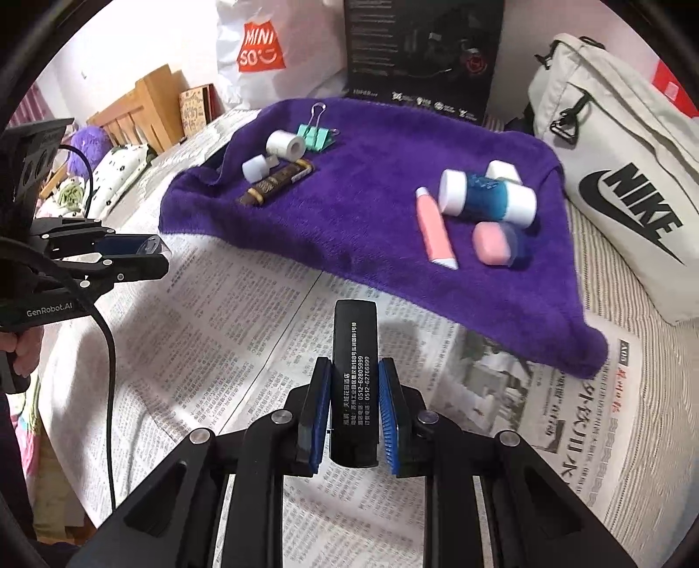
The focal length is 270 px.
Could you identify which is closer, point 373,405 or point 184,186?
point 373,405

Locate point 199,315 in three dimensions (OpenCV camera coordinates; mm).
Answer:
(-113, 13, 172)

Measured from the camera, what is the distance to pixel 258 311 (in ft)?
0.56

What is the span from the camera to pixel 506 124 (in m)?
0.29

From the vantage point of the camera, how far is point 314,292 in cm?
17.7

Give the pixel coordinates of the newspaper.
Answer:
(227, 332)

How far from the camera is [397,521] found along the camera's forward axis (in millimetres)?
103

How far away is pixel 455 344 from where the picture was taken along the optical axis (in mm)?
155

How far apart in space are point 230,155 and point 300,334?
0.667 ft

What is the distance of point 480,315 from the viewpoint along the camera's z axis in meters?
0.14

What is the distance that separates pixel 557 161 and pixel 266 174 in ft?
0.95

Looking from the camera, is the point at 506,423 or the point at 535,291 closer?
the point at 506,423

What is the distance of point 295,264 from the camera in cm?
18.9

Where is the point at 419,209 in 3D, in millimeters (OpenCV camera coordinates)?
(48, -66, 192)

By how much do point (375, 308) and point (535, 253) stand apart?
0.485 ft

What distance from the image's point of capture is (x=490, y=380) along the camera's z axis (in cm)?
14.2

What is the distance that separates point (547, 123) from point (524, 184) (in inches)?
3.39

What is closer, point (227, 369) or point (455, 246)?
point (227, 369)
